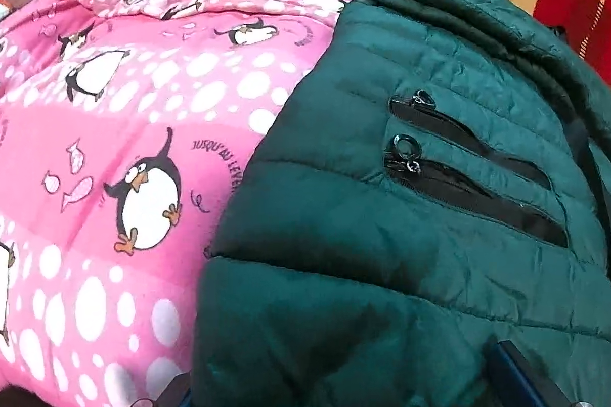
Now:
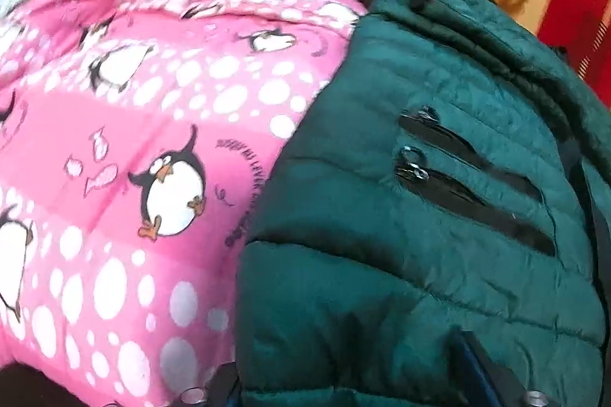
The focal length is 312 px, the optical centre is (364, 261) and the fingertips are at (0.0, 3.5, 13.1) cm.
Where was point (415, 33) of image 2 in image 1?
[405, 16]
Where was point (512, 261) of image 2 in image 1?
[520, 256]
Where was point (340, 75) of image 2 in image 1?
[324, 63]
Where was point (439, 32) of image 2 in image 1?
[430, 14]
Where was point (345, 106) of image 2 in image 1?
[329, 96]
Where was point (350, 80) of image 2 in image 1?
[335, 67]
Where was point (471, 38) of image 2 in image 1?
[465, 19]
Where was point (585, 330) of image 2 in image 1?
[602, 327]
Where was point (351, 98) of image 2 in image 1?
[336, 86]
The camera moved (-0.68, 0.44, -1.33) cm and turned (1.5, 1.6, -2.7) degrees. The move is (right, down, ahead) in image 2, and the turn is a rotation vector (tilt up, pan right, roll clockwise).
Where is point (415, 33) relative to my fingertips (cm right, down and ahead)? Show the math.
Same point in image 1: (405, 16)
Lens distortion: too large to triangulate
Depth by eye ≈ 20.9 cm
Right of the camera ≈ 4.3 cm
Down from the camera ≈ -19.3 cm
From the fingertips = (right, down, depth) − fingertips = (4.3, -19.3, 20.9) − (0.0, 3.5, 13.1) = (4.3, -22.8, 7.8) cm
Would closing now pinch that exact spot? no
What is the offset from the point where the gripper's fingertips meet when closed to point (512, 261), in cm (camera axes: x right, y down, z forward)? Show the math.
Same point in image 1: (520, 256)
Lens distortion: large, but it mostly cancels out here
Without the rotation = (520, 256) rotated by (-1.5, -1.6, 2.7) degrees = (509, 271)
Shift in y = 271 − 261 = 10 px
Pixels from centre = 271 − 261 = 10 px
Depth = (focal length × move down − pixels from centre × move ahead) ÷ shift = (312 × 0.44 − 10 × (-1.33)) ÷ 10 = (137.28 − (-13.3)) ÷ 10 = 150.58 ÷ 10 = 15.1 cm
Right of the camera ≈ 7.8 cm
Down from the camera ≈ 0.0 cm
From the fingertips = (right, down, depth) − fingertips = (7.8, 0.0, 15.1) − (0.0, 3.5, 13.1) = (7.8, -3.5, 2.0) cm
Would closing now pinch that exact spot? no
